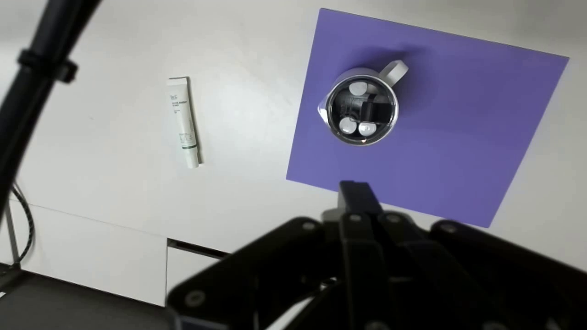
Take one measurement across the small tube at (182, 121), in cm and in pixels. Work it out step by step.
Actual size ≈ 14.1 cm
Opposite edges: (176, 78), (190, 167)
Size in pixels = √((190 - 176)² + (167 - 78)²) = 90 px
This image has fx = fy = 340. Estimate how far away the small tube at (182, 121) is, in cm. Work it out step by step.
Distance = focal length · actual size / size in pixels = 340 · 14.1 / 90 = 53.3 cm
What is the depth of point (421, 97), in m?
0.473
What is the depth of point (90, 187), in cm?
62.5
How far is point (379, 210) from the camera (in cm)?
13.7
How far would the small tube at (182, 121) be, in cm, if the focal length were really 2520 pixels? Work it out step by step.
Distance = focal length · actual size / size in pixels = 2520 · 14.1 / 90 = 394.8 cm
